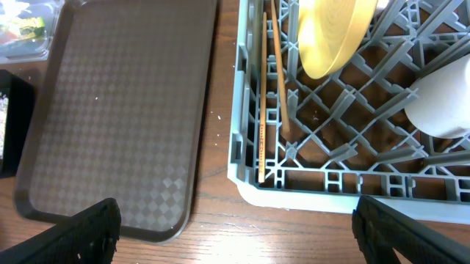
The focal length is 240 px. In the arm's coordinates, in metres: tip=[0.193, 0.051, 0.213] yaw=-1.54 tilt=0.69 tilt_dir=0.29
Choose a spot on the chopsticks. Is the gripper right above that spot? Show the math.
Chopsticks: pixel (262, 110)
Spot straight below the gripper: (267, 198)
Gap right in the picture ~ -0.004 m
Gap up in the picture ~ 0.112 m
Picture right, in the arm's axes = (cos(yaw), sin(yaw)) = (cos(-1.54), sin(-1.54)) = (0.031, -1.000)
Picture up, in the arm's axes = (-sin(yaw), cos(yaw)) = (1.000, 0.031)
Move = gap right * picture right + gap up * picture up = -0.004 * (0.031, -1.000) + 0.112 * (1.000, 0.031) = (0.112, 0.007) m
Target = tip + move = (0.193, 0.051) + (0.112, 0.007) = (0.305, 0.058) m
Length of the move = sqrt(0.112**2 + 0.007**2) = 0.112 m
Lined up (within 0.02 m)? 0.112 >= 0.02, so no
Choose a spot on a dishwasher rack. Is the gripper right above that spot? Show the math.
Dishwasher rack: pixel (338, 197)
Spot straight below the gripper: (267, 198)
Gap right in the picture ~ 0.080 m
Gap up in the picture ~ 0.002 m
Picture right, in the arm's axes = (cos(yaw), sin(yaw)) = (cos(-1.54), sin(-1.54)) = (0.031, -1.000)
Picture up, in the arm's axes = (-sin(yaw), cos(yaw)) = (1.000, 0.031)
Move = gap right * picture right + gap up * picture up = 0.080 * (0.031, -1.000) + 0.002 * (1.000, 0.031) = (0.004, -0.080) m
Target = tip + move = (0.193, 0.051) + (0.004, -0.080) = (0.197, -0.029) m
Length of the move = sqrt(0.004**2 + (-0.080)**2) = 0.080 m
Lined up (within 0.02 m)? 0.080 >= 0.02, so no
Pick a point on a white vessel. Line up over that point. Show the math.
White vessel: pixel (440, 103)
Spot straight below the gripper: (267, 198)
Gap right in the picture ~ 0.174 m
Gap up in the picture ~ 0.094 m
Picture right, in the arm's axes = (cos(yaw), sin(yaw)) = (cos(-1.54), sin(-1.54)) = (0.031, -1.000)
Picture up, in the arm's axes = (-sin(yaw), cos(yaw)) = (1.000, 0.031)
Move = gap right * picture right + gap up * picture up = 0.174 * (0.031, -1.000) + 0.094 * (1.000, 0.031) = (0.099, -0.171) m
Target = tip + move = (0.193, 0.051) + (0.099, -0.171) = (0.292, -0.120) m
Length of the move = sqrt(0.099**2 + (-0.171)**2) = 0.198 m
Lined up before the move (within 0.02 m)? 0.198 >= 0.02, so no
